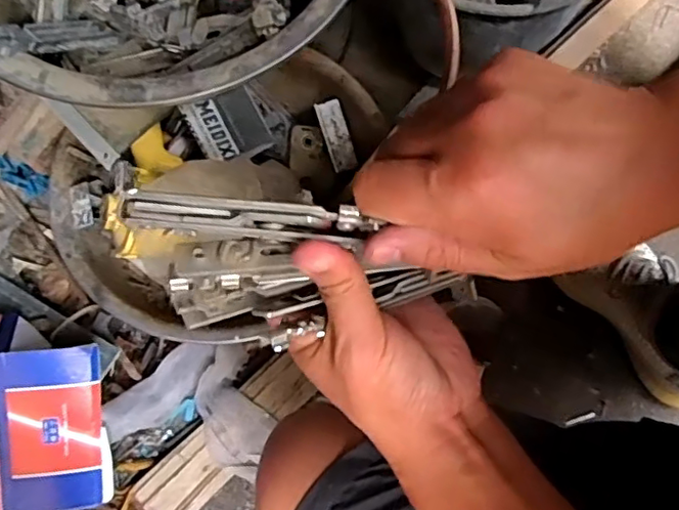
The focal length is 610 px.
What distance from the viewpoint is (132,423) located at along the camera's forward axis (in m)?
0.702

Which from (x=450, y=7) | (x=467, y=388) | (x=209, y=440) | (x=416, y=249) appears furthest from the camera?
(x=209, y=440)

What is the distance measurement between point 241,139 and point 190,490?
40.7cm

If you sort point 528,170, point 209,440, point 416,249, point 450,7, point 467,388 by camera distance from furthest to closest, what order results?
point 209,440 > point 450,7 > point 467,388 > point 416,249 > point 528,170

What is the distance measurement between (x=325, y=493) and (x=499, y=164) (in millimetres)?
300

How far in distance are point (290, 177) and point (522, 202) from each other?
0.512 m

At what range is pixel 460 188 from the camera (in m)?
0.248

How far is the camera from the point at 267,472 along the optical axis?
50.3 centimetres

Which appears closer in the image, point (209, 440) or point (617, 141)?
point (617, 141)

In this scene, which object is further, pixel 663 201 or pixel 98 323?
pixel 98 323

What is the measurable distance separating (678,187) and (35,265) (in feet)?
2.327

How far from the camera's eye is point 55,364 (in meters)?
0.629

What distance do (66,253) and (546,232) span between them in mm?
553

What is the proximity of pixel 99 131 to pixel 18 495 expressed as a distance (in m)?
0.392

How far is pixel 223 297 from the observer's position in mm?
319

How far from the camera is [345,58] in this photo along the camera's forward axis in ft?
2.895

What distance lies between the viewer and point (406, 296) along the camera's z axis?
350 mm

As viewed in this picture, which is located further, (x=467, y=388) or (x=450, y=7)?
(x=450, y=7)

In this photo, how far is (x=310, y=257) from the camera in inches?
11.53

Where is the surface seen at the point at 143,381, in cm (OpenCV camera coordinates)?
(-22.8, 14.7, 71.6)

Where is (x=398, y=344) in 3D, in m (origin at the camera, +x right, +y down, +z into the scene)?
(0.030, 0.045, 0.310)

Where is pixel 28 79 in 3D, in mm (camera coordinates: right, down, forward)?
(-233, -131, 459)

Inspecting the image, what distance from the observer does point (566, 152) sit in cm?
25.0
